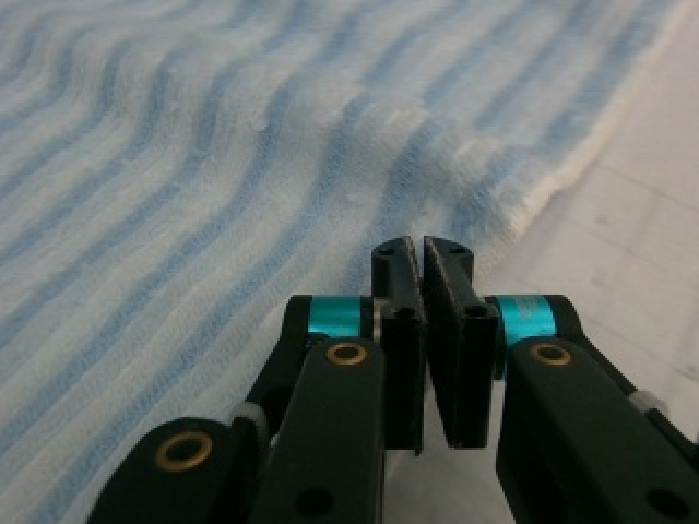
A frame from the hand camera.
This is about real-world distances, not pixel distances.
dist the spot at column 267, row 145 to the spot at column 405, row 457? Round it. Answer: about 3 inches
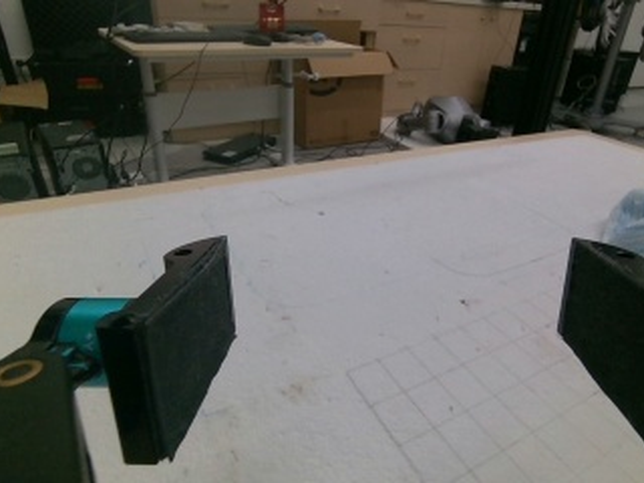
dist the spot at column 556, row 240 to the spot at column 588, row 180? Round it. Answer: about 8 inches
